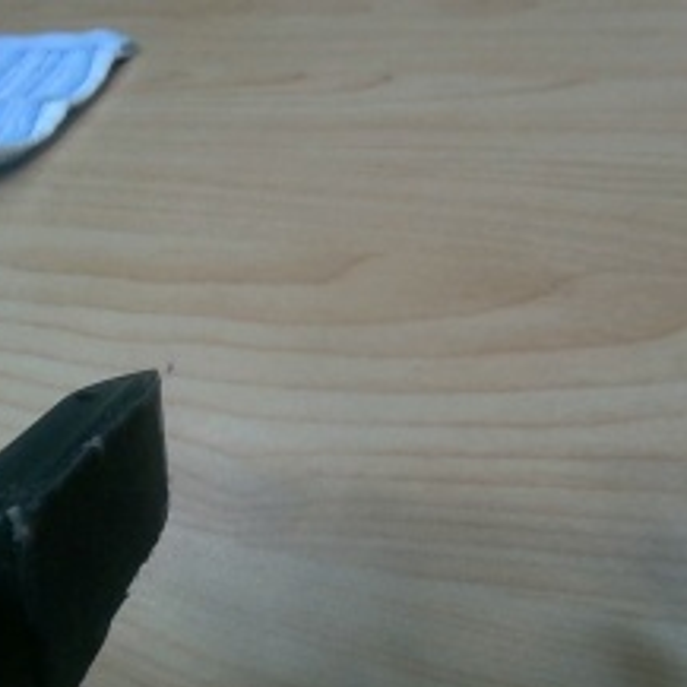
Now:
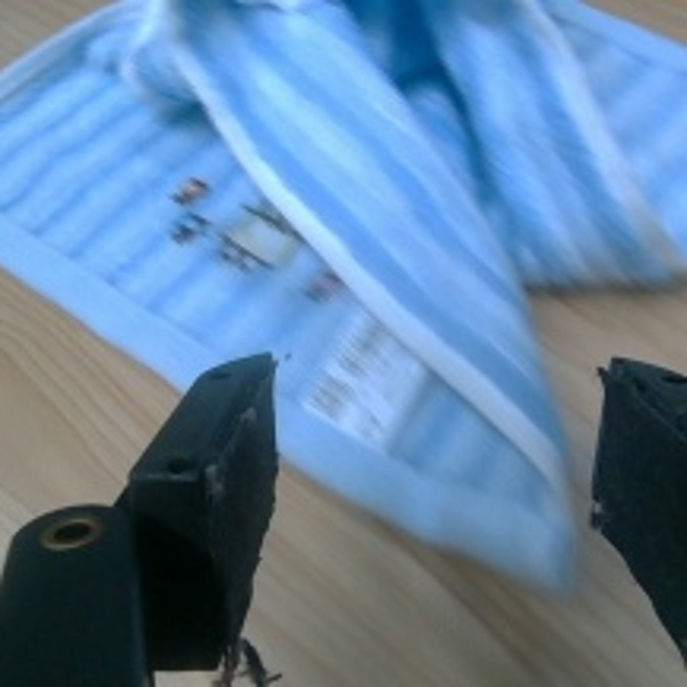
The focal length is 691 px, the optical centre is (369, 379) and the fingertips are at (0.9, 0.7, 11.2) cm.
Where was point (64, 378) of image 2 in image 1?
out of view
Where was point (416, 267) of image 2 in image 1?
out of view
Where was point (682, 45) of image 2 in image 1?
[11, 37]
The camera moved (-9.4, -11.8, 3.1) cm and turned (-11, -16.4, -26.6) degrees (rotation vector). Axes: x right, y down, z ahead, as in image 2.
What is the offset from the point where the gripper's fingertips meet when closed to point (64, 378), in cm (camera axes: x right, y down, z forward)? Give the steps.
Same point in image 1: out of view, so can't triangulate
Estimated depth ≈ 19.3 cm
Right of the camera = (x − centre x) × depth ÷ focal length = (64 − 369) × 19.3 ÷ 691 = -8.5 cm
Down from the camera = (y − centre y) × depth ÷ focal length = (378 − 379) × 19.3 ÷ 691 = 0.0 cm
From the fingertips = (right, down, depth) − fingertips = (-8.5, 0.0, 19.3) − (0.9, 0.7, 11.2) = (-9.4, -0.7, 8.1) cm
Between the fingers? no
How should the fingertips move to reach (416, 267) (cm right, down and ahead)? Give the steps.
Same point in image 1: out of view, so can't triangulate
Estimated depth ≈ 18.0 cm
Right of the camera = (x − centre x) × depth ÷ focal length = (416 − 369) × 18.0 ÷ 691 = 1.2 cm
Down from the camera = (y − centre y) × depth ÷ focal length = (267 − 379) × 18.0 ÷ 691 = -2.9 cm
From the fingertips = (right, down, depth) − fingertips = (1.2, -2.9, 18.0) − (0.9, 0.7, 11.2) = (0.3, -3.6, 6.8) cm
Between the fingers? no
